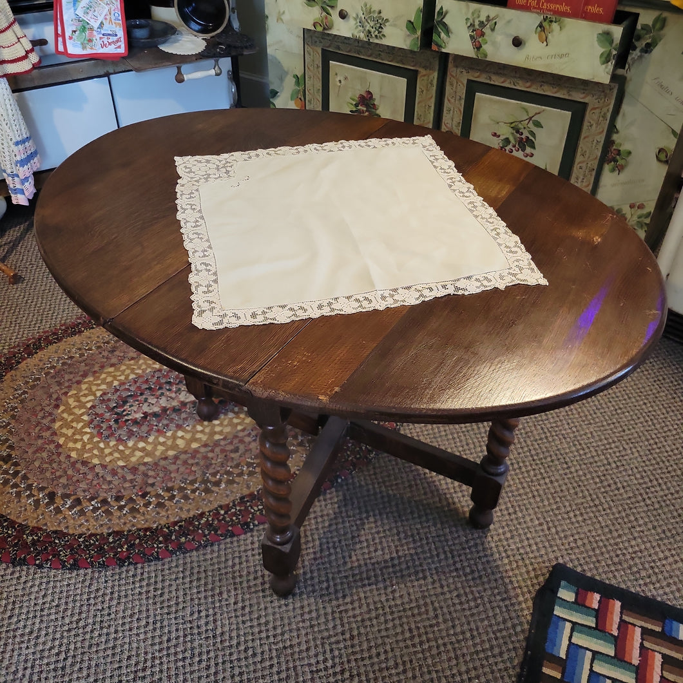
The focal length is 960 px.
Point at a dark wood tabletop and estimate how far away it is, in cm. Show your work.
Location: (365, 348)
Opposite edges: (40, 247), (642, 357)
Span in the image = √((642 − 40)² + (357 − 247)²) = 612 px
True span ≈ 120.5 cm
Distance = focal length × true span ÷ span in the image = 960 × 120.5 ÷ 612 = 189.0 cm
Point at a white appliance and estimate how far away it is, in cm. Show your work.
Location: (106, 98)
Opposite edges: (19, 102), (234, 91)
Span in the image = √((234 − 19)² + (102 − 91)²) = 215 px
True span ≈ 76.3 cm
Distance = focal length × true span ÷ span in the image = 960 × 76.3 ÷ 215 = 340.7 cm
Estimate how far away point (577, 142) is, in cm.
289.6
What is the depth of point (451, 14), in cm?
290.6
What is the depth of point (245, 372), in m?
1.697
